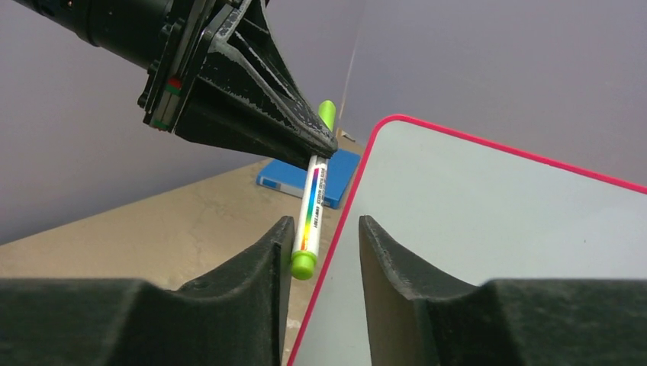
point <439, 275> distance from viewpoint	83 mm
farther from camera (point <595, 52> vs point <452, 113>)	point <452, 113>
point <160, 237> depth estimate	478 mm
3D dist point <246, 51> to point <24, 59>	377 mm
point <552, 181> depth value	288 mm
